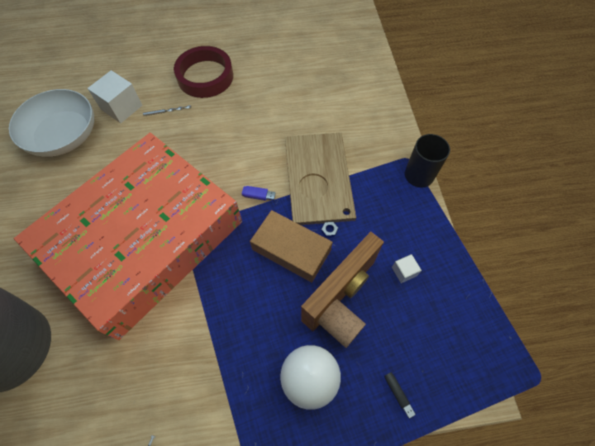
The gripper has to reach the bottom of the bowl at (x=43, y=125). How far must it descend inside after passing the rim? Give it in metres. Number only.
0.029
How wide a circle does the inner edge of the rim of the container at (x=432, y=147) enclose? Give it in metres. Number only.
0.043
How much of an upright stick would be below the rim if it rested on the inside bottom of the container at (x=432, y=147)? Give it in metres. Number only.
0.065
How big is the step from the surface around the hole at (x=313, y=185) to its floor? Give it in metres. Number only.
0.005
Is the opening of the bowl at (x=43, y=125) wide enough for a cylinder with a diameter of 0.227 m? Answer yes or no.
No
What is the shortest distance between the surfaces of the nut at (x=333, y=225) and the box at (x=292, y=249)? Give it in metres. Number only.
0.013
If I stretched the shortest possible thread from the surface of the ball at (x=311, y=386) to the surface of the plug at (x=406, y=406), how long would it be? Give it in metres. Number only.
0.059
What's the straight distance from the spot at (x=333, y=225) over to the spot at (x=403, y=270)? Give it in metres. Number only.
0.112
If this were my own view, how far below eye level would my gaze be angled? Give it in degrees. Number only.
64
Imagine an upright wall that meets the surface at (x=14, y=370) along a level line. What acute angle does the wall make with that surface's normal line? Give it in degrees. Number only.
86
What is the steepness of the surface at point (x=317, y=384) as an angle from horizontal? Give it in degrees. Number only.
22
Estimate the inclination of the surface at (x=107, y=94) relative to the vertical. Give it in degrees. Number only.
89
